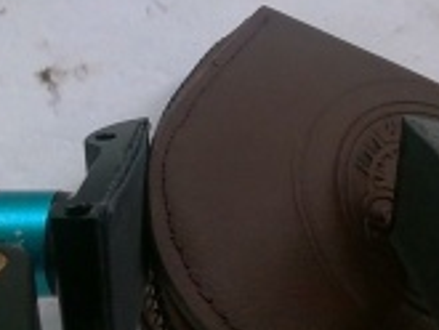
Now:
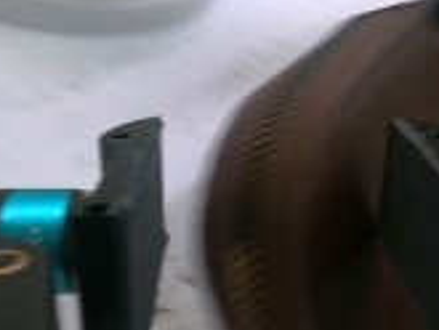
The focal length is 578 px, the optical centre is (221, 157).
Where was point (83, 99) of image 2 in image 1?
out of view
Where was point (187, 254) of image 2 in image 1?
hidden
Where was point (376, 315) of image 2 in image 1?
moved
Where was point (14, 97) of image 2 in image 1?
out of view
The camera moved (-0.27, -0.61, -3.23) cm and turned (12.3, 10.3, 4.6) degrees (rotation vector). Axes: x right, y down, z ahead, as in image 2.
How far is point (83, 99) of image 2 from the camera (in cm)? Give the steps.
Match in image 1: out of view, so can't triangulate
Estimated depth ≈ 22.1 cm
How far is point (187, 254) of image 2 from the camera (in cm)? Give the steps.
Match in image 1: hidden, so can't triangulate
Estimated depth ≈ 18.1 cm
